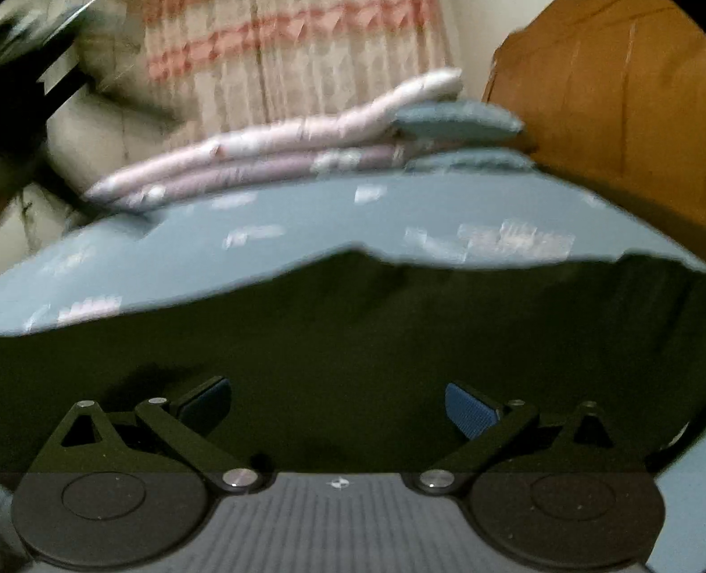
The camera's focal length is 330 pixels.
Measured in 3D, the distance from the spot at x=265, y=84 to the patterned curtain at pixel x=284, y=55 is 27.3 cm.
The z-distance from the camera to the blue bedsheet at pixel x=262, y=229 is 54.8 cm.
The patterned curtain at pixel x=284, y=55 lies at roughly 200.4 cm from the camera.
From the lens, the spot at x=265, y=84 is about 211.5 cm away.
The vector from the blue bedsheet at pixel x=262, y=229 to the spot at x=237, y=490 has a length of 53.2 cm.
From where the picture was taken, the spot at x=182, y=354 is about 23.3 cm away.
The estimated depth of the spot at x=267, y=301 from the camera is 28.1 cm.
